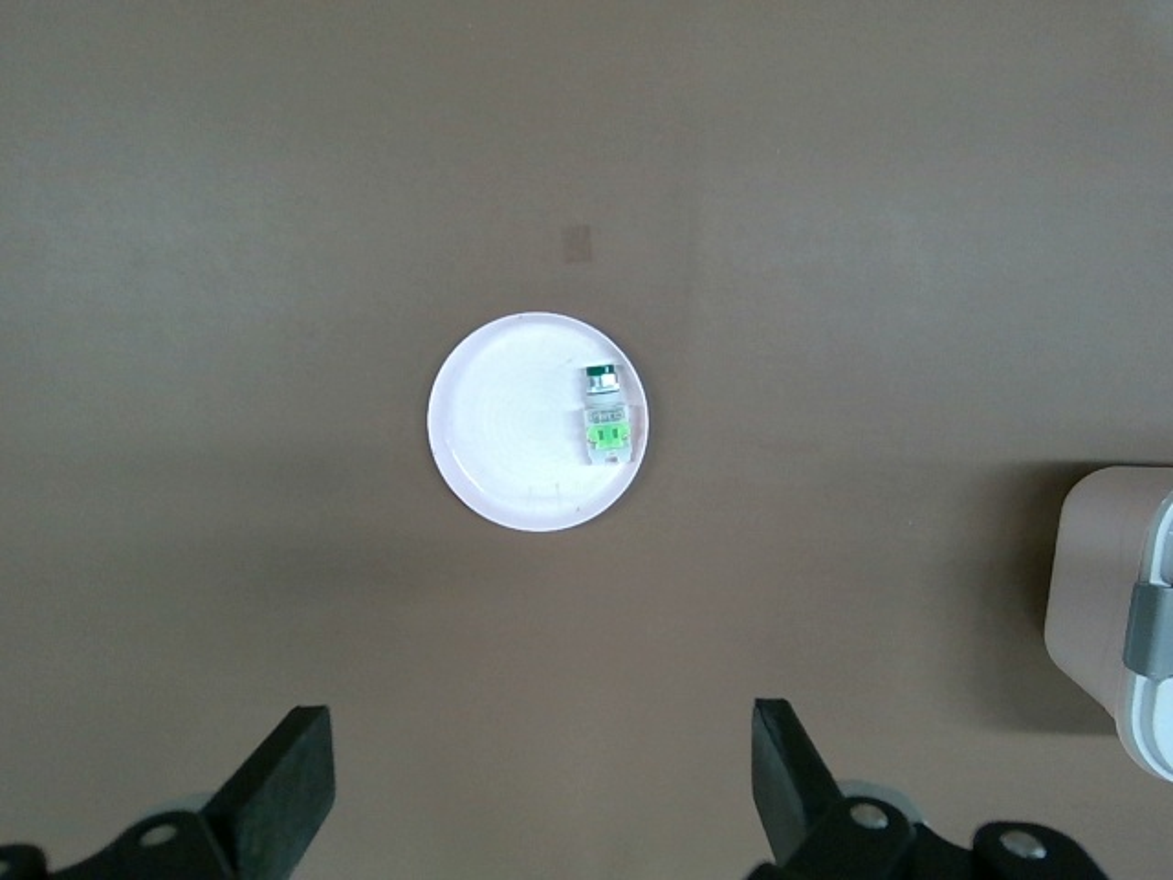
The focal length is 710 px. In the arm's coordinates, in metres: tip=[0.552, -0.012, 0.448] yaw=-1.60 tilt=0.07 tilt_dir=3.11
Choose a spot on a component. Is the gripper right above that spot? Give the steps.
Component: pixel (602, 413)
Spot straight below the gripper: (580, 435)
Offset right in the picture ≈ 0.018 m
Offset up in the picture ≈ 0.022 m
Picture right, in the arm's axes = (cos(yaw), sin(yaw)) = (cos(-1.60), sin(-1.60)) = (-0.029, -1.000)
Picture up, in the arm's axes = (-sin(yaw), cos(yaw)) = (1.000, -0.029)
Move = offset right · picture right + offset up · picture up = 0.018 · (-0.029, -1.000) + 0.022 · (1.000, -0.029) = (0.021, -0.019) m
Target = tip + move = (0.552, -0.012) + (0.021, -0.019) = (0.573, -0.031) m
Length of the move = √(0.021² + (-0.019)²) = 0.028 m
Lined up (within 0.02 m)? 0.028 ≥ 0.02, so no
